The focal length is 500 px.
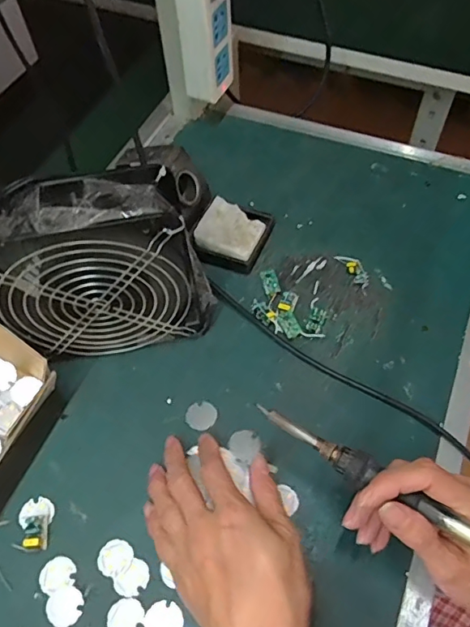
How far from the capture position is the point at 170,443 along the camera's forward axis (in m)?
0.38

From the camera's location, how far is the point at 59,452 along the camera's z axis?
0.40 meters

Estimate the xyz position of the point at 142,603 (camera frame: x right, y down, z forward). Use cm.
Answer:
(-6.4, 20.0, 33.4)

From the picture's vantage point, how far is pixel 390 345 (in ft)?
1.42

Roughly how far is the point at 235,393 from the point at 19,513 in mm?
186

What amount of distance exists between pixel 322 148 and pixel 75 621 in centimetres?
51.3

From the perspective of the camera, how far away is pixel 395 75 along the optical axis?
69.0 cm

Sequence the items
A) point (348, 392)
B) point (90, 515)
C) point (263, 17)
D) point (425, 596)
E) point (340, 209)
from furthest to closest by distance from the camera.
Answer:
point (263, 17)
point (340, 209)
point (348, 392)
point (90, 515)
point (425, 596)

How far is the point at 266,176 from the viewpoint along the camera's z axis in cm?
55.5

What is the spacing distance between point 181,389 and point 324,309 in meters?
0.15

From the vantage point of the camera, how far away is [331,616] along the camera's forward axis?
0.33 meters

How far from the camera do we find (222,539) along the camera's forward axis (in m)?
0.29

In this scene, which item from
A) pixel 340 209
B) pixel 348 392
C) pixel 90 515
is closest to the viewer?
pixel 90 515

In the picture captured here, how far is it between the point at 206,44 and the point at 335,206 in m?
0.20

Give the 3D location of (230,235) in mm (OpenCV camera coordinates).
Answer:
(-4, -73, 479)

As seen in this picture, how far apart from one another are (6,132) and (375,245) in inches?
17.38

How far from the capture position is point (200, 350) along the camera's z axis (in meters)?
0.44

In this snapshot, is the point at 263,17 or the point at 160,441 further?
the point at 263,17

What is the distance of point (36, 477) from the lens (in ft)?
1.27

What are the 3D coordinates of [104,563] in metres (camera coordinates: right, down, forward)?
(-0.093, 0.178, 0.350)

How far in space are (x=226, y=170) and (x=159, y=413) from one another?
0.966 ft

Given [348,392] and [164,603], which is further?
[348,392]

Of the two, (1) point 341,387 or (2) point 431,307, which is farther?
(2) point 431,307
